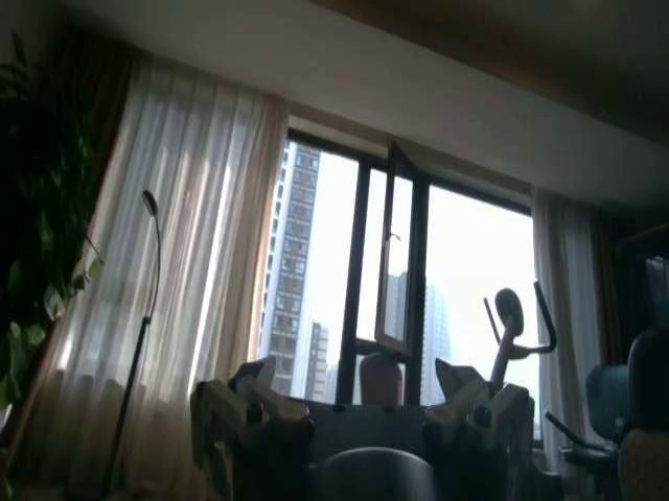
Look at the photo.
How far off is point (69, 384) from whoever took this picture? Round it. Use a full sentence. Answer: The depth of point (69, 384) is 210 centimetres.
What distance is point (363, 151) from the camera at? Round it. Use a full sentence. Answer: In this image, the depth of point (363, 151) is roughly 315 centimetres.
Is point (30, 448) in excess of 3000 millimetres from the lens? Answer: No
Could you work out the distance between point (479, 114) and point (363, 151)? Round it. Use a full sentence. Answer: Point (479, 114) and point (363, 151) sit about 105 centimetres from each other.
